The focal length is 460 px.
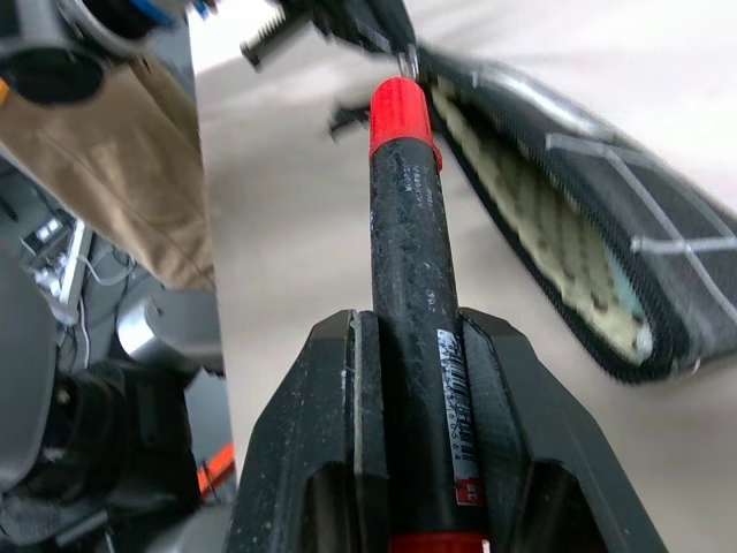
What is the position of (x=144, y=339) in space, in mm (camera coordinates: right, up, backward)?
(-200, -56, -408)

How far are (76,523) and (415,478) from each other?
34.8 centimetres

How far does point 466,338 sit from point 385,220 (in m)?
0.033

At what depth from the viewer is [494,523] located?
2.46 inches

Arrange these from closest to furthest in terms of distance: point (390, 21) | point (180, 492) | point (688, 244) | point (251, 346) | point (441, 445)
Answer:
point (441, 445)
point (688, 244)
point (390, 21)
point (251, 346)
point (180, 492)

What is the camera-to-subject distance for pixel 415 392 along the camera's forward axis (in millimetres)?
72

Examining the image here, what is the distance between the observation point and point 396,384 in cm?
7.4

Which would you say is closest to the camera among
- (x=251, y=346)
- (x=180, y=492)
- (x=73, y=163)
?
(x=251, y=346)

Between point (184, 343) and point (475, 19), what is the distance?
36.4 cm

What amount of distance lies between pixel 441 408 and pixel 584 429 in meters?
0.020

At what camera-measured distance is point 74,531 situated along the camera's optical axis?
1.012ft

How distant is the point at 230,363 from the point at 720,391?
0.215 m

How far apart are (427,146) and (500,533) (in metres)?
0.086

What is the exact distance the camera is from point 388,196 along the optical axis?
10.3 centimetres

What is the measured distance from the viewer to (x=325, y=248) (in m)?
0.260

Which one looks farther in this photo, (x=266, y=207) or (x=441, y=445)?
(x=266, y=207)

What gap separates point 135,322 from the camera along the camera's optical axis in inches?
16.42

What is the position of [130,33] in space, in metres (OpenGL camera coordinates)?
(-0.165, 0.173, -0.313)

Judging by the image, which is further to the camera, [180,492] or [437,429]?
[180,492]

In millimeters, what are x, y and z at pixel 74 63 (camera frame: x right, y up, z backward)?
(-205, 152, -313)

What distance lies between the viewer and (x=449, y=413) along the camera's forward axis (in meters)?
0.070

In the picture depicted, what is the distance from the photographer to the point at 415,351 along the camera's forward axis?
0.077 metres

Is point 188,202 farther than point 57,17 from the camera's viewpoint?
Yes
